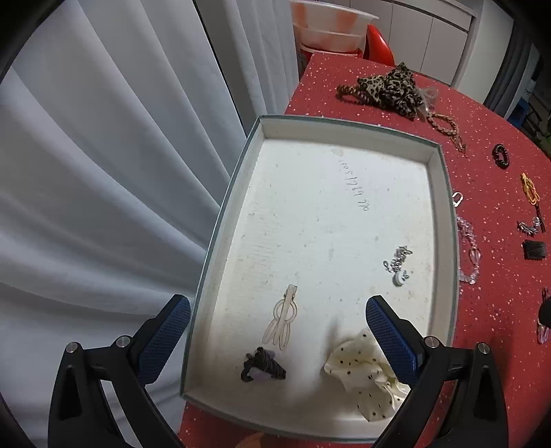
Tell me the distance from the viewpoint to the round charm at [399, 278]. Roughly 16.3 cm.
Say the depth of the shallow white box at [437, 192]. Roughly 17.6 cm.
camera to the pale curtain at [103, 172] distance pls Roughly 17.7 cm.
Give an estimate of the distance between the round charm at [399, 278] and the shallow white box at [437, 192]. Roughly 10.4 cm.
Between the pale curtain at [103, 172] and the surface at [279, 270], what's the distance? Roughly 22.9 cm.
Depth estimate for the surface at [400, 134], please. Roughly 18.3 cm.
